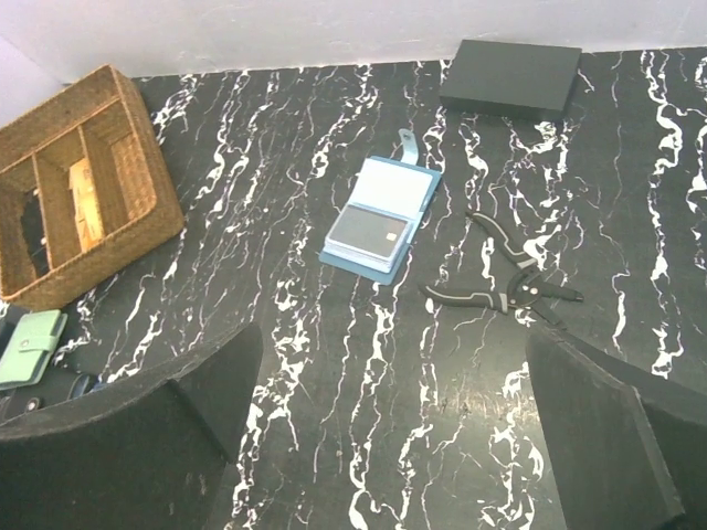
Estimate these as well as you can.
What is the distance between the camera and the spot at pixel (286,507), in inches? 19.7in
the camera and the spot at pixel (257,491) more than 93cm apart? Nope
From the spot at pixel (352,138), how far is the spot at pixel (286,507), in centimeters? 46.5cm
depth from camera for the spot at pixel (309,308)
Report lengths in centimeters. 58.6cm
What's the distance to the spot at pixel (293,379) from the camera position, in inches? 21.9in
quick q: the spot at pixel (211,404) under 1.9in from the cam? Nope
